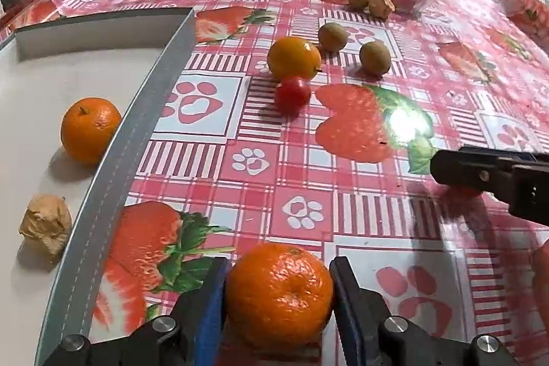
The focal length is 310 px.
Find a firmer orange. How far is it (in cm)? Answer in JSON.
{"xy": [279, 295], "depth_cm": 9.2}
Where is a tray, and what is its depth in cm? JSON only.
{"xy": [115, 189], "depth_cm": 13.3}
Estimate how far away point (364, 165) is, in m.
0.172
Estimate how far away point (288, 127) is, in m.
0.185
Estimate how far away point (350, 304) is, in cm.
8.7
